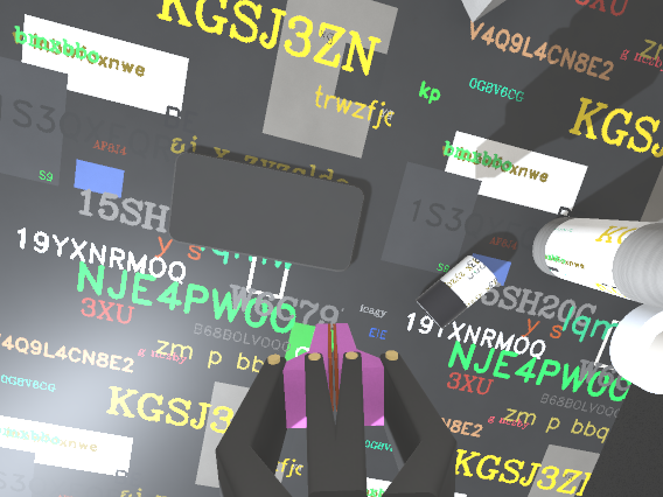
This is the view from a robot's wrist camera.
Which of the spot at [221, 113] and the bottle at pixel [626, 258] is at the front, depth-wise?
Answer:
the bottle at pixel [626, 258]
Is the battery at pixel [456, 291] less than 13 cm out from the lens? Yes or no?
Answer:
no
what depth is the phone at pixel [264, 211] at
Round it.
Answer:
25 cm
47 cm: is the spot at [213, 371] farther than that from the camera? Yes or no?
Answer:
no
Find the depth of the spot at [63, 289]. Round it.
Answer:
26 cm
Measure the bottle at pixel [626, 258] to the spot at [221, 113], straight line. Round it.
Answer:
31 cm
